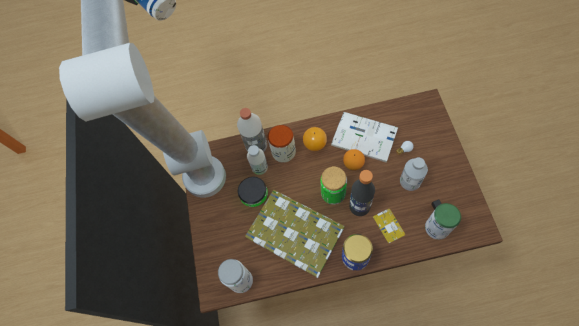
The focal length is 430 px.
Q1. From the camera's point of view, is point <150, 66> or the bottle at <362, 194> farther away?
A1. point <150, 66>

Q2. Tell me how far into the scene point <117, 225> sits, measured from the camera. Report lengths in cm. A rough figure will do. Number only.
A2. 100

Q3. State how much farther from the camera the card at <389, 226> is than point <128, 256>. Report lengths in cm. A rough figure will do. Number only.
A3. 19

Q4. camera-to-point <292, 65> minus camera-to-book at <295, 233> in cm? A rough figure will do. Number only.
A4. 105

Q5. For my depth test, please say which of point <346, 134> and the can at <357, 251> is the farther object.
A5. point <346, 134>

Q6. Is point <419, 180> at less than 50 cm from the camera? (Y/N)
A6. N

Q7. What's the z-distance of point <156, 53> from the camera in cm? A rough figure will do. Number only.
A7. 236

